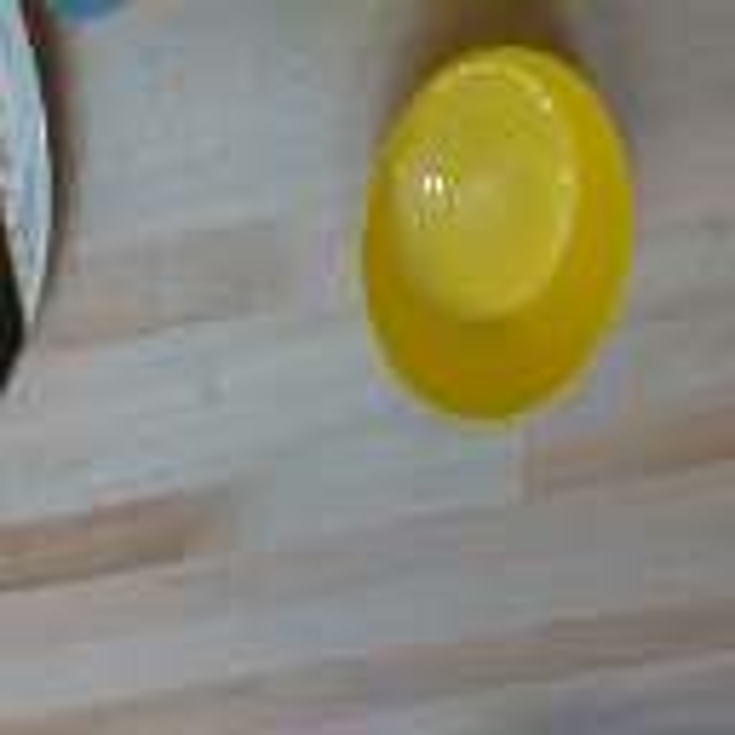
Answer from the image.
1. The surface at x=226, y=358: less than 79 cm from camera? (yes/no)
yes
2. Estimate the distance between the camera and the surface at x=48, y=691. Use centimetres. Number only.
43.7
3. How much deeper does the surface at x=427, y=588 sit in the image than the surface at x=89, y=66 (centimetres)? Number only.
10.4
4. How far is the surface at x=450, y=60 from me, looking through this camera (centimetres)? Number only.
30.3
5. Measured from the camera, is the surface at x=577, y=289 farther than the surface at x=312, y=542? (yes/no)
no
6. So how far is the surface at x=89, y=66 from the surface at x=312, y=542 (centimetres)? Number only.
21.2
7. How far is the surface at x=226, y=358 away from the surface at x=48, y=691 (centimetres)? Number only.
21.2
